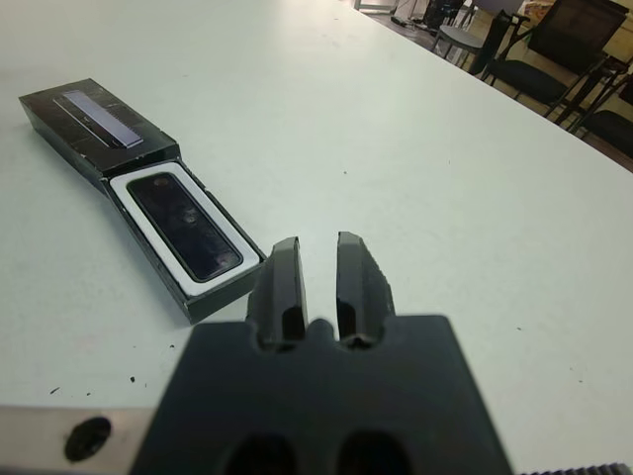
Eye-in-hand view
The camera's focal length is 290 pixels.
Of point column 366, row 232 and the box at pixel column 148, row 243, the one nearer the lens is the box at pixel column 148, row 243.
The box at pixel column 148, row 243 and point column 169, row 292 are 1.2 inches apart.
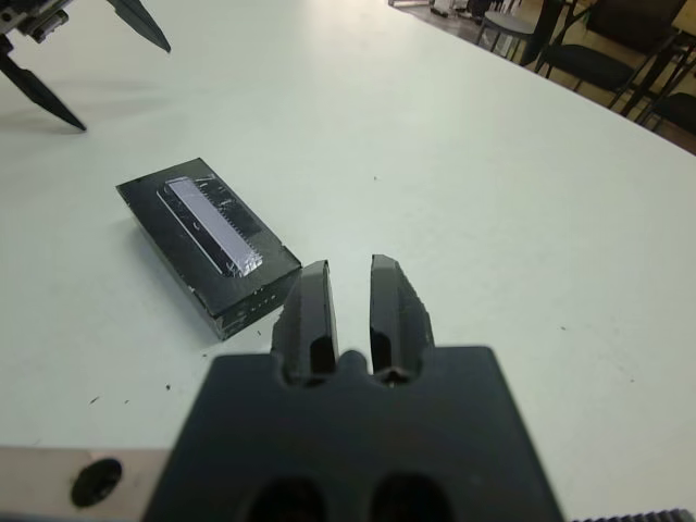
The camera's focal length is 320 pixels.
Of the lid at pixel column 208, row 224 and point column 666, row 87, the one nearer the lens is the lid at pixel column 208, row 224.
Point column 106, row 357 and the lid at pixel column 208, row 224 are 3.5 inches apart.
